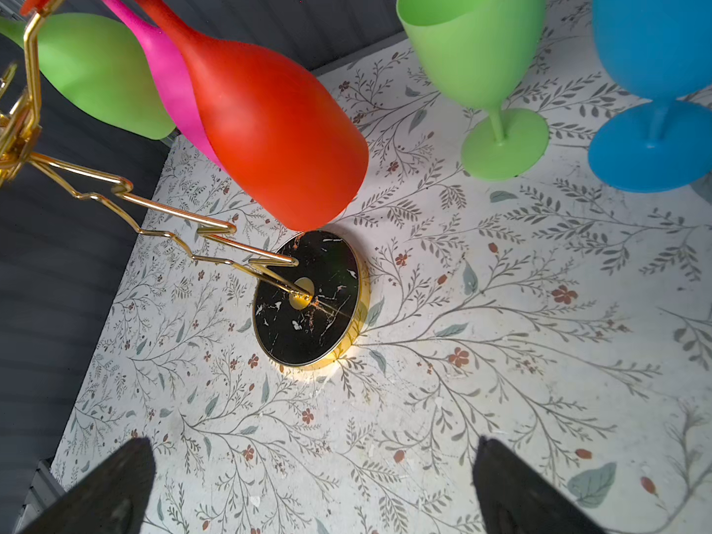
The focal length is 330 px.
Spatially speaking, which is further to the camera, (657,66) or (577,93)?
(577,93)

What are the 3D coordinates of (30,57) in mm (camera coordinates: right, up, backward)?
(-152, 92, -136)

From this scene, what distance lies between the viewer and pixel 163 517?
0.387 metres

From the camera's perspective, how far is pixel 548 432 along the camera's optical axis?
252mm

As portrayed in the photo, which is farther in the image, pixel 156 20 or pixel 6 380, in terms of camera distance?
pixel 6 380

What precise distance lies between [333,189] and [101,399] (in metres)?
0.617

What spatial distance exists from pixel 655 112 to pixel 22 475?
1016mm

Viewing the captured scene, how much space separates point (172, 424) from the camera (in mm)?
435

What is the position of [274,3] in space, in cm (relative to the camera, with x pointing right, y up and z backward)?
(-12.6, 37.4, -49.1)

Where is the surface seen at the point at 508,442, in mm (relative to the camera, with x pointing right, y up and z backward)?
(110, -121, -260)

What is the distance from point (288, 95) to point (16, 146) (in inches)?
5.77

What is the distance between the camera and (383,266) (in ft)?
1.187

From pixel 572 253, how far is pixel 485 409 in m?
0.133

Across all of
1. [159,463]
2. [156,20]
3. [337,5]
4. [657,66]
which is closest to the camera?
[156,20]

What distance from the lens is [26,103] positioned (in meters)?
0.148

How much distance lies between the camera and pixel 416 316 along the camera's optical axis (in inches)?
12.84

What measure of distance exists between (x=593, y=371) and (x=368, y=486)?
0.194 m

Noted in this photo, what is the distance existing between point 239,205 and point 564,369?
18.41 inches

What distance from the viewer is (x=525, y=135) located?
0.334m

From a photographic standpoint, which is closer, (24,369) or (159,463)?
(159,463)

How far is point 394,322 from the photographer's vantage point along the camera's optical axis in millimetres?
333

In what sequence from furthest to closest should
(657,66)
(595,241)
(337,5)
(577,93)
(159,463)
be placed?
(337,5), (159,463), (577,93), (595,241), (657,66)

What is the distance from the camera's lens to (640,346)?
24.7 centimetres
